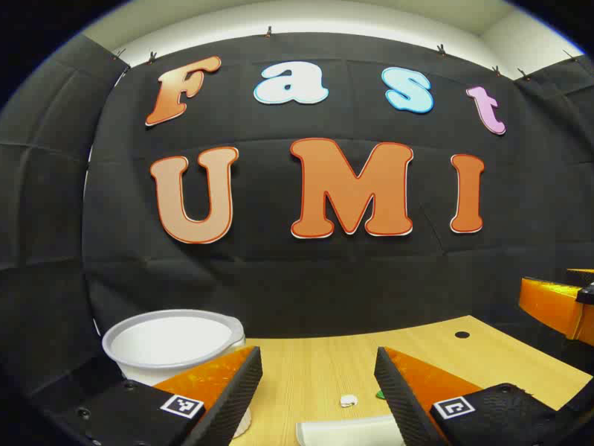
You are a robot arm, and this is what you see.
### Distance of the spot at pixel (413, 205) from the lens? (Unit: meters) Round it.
0.64

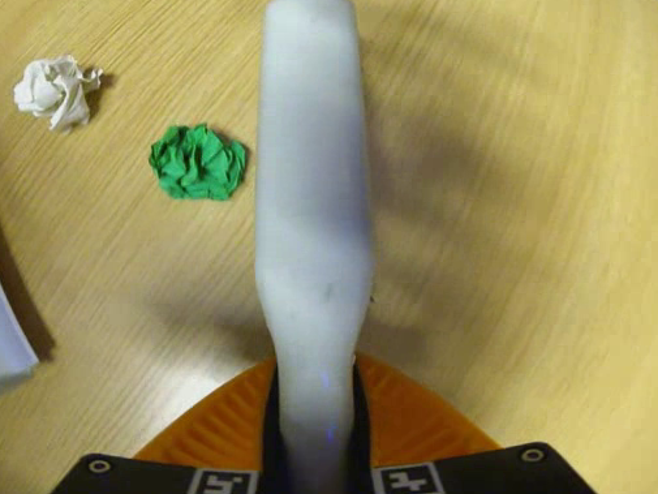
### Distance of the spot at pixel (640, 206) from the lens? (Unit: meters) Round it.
0.21

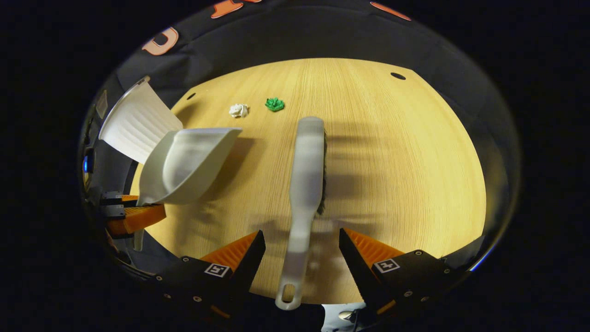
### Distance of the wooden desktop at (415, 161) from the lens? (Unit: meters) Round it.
0.19

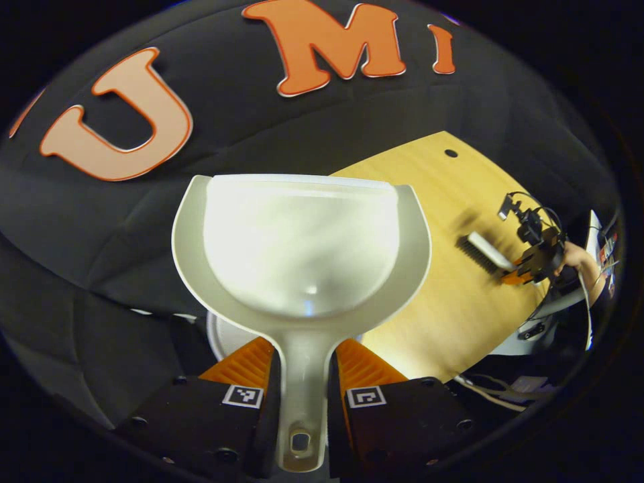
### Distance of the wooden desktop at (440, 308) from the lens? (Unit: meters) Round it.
0.40

